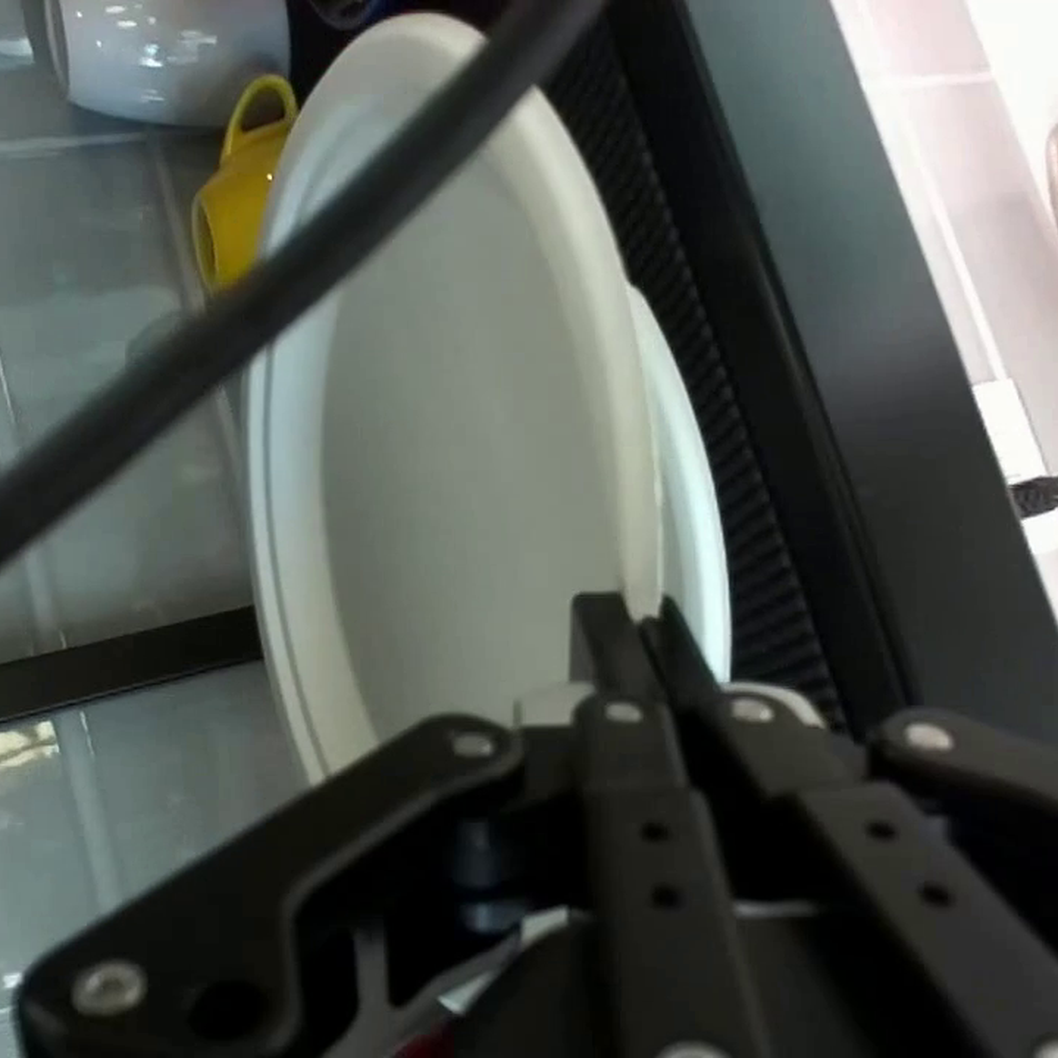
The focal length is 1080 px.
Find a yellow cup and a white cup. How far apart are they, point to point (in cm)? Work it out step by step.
Yellow cup: pixel (231, 200), depth ≈ 46.5 cm
White cup: pixel (159, 60), depth ≈ 49.5 cm
Offset across the image ≈ 8.3 cm
Depth offset = 49.5 - 46.5 = 3.0 cm
Straight-line distance = √(offset across the image² + depth offset²) = √(8.3² + 3.0²) = 8.8 cm
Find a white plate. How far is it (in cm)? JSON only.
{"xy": [453, 453], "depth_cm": 23.0}
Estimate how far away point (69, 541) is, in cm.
51.4
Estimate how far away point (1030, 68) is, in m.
0.799
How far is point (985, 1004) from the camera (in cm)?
7.4
